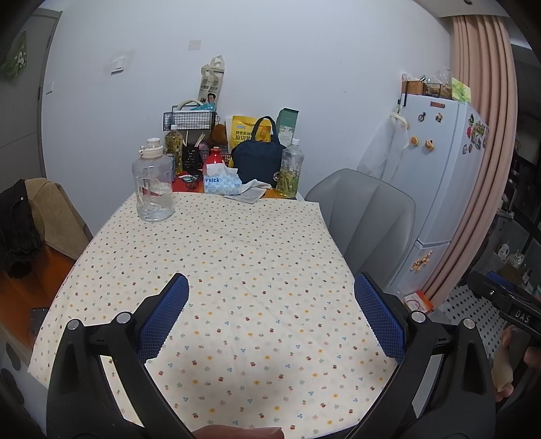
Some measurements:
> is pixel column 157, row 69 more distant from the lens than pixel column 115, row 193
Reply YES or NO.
NO.
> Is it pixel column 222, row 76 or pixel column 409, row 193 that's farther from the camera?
pixel column 409, row 193
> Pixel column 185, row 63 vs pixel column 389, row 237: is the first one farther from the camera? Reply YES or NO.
YES.
